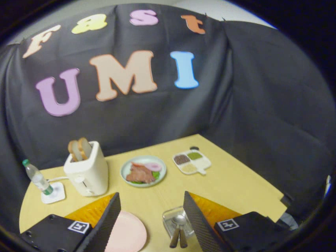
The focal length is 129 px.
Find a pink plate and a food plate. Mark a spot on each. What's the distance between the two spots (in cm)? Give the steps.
Pink plate: at (127, 235), depth ≈ 28.6 cm
Food plate: at (143, 171), depth ≈ 51.8 cm
Difference across the image ≈ 18.7 cm
Depth difference = 51.8 - 28.6 = 23.2 cm
Straight-line distance = √(difference across the image² + depth difference²) = √(18.7² + 23.2²) = 29.8 cm
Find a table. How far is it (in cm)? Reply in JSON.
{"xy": [238, 182], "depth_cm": 44.5}
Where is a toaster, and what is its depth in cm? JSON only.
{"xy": [88, 170], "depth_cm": 36.9}
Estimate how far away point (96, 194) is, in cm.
42.0
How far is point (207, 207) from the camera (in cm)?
9.6
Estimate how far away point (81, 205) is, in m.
0.38
